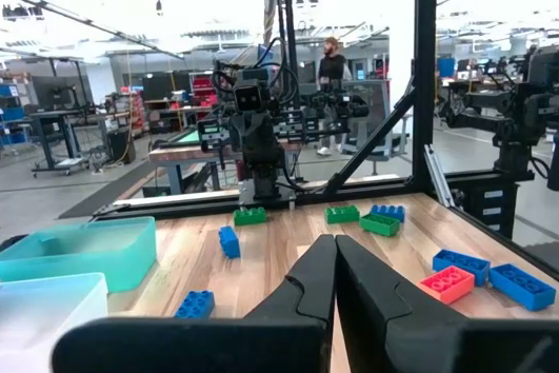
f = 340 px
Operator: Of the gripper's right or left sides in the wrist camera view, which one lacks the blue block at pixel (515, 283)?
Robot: Left
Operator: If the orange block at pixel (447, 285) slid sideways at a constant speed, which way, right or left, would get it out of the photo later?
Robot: Left
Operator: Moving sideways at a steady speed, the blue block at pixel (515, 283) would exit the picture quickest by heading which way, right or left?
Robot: Right
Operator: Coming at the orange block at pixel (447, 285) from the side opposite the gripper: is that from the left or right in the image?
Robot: Right
